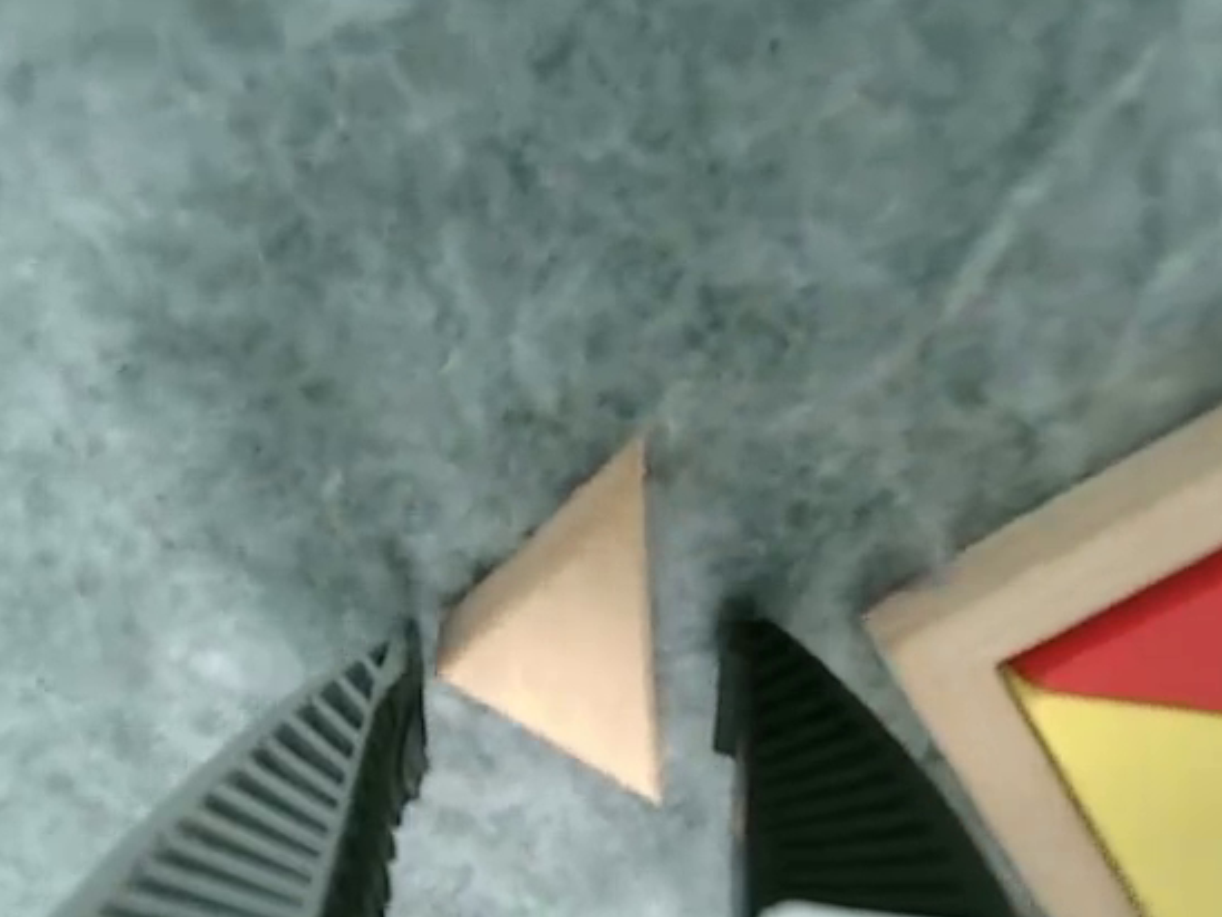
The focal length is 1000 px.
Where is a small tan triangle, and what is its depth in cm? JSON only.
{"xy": [578, 614], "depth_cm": 11.5}
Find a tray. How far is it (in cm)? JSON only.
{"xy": [1080, 567], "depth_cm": 11.2}
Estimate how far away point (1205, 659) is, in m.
0.116
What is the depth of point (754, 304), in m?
0.106
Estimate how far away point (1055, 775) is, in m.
0.123
